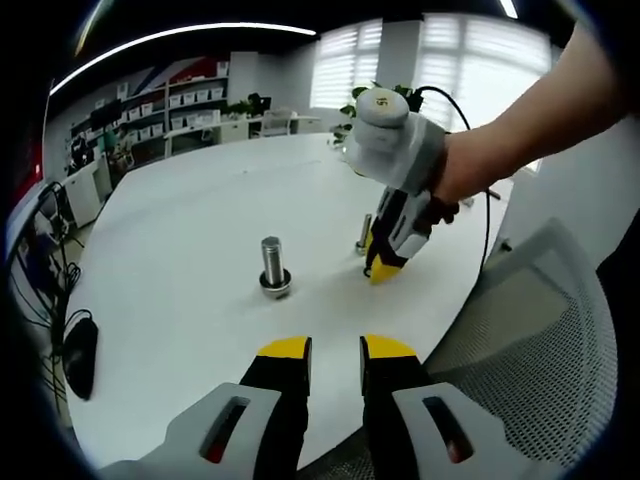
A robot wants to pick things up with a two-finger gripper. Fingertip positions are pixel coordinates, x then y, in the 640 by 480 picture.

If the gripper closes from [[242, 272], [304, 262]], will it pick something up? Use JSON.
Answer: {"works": true}

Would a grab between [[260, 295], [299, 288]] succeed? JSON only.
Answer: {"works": false, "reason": "misses"}

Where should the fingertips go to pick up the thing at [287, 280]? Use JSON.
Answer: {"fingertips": [[254, 269], [293, 264]]}

